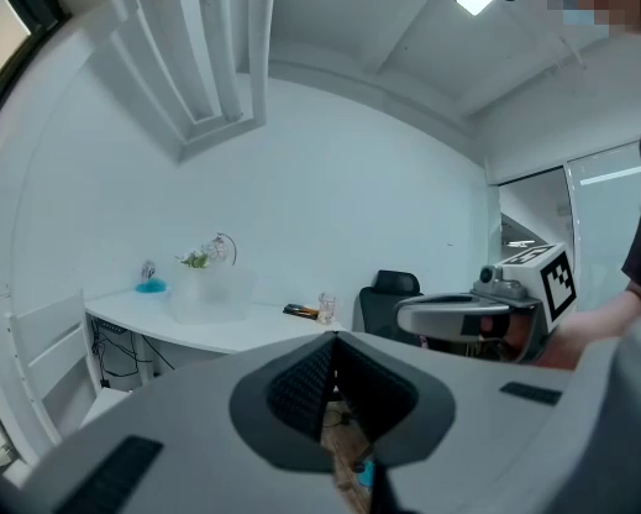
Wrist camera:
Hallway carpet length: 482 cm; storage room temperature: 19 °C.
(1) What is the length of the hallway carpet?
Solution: The hallway carpet is 482 cm long.
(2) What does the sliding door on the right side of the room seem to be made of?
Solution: It seems to be made of glass.
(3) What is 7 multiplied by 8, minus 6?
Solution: It is 50.
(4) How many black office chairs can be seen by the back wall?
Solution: There is one black office chair.
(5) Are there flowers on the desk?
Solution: Yes, there are.
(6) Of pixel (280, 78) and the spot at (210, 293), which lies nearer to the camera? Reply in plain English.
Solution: That would be the spot at (210, 293).
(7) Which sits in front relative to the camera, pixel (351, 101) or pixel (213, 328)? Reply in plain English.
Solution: Should be pixel (213, 328).
